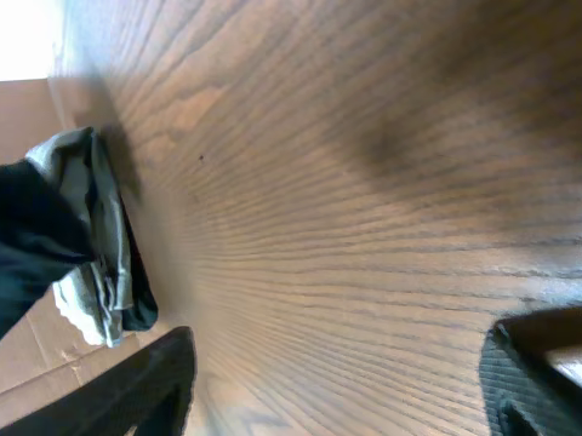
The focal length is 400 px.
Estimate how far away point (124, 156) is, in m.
0.384
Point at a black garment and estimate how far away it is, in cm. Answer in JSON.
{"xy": [21, 234], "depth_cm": 34.2}
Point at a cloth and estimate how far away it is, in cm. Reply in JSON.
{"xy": [93, 291], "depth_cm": 47.2}
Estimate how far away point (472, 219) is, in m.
0.089
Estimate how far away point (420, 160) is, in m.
0.096
